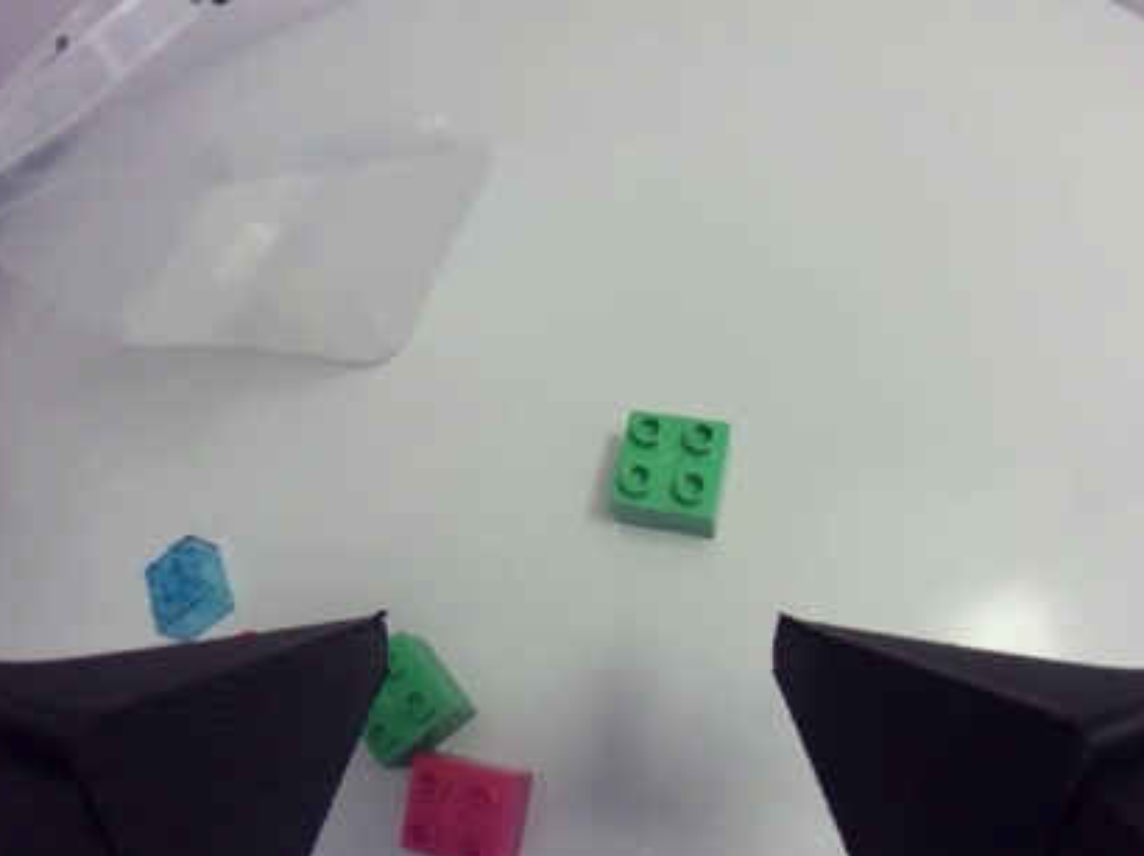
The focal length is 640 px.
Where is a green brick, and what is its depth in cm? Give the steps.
Pixel: (673, 467)
Edges: (658, 527), (676, 417)
Size in pixels = sqrt((676 - 658)**2 + (527 - 417)**2) = 111 px
True size ~ 3.4 cm
Distance from the camera = focal length * true size / size in pixels = 640 * 3.4 / 111 = 19.6 cm
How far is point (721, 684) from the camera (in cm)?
17.7
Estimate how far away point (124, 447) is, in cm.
28.0
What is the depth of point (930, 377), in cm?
19.9
